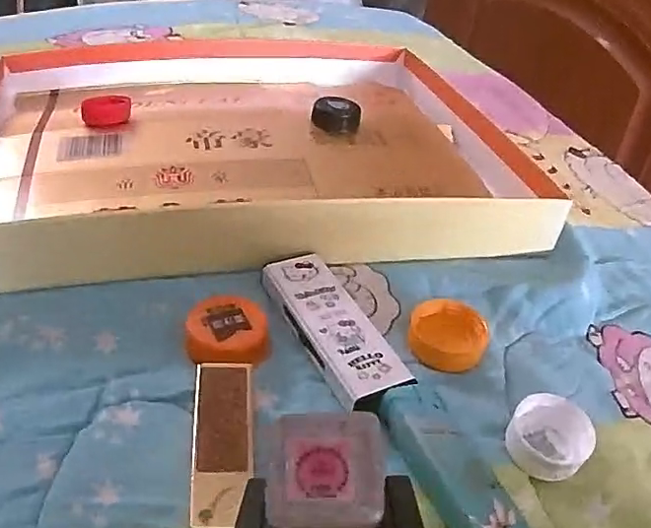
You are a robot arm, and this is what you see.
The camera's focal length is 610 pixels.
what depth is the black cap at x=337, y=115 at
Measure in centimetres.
Its depth is about 35.8 centimetres.

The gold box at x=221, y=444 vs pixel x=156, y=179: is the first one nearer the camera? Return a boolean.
True

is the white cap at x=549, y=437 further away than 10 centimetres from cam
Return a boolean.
True

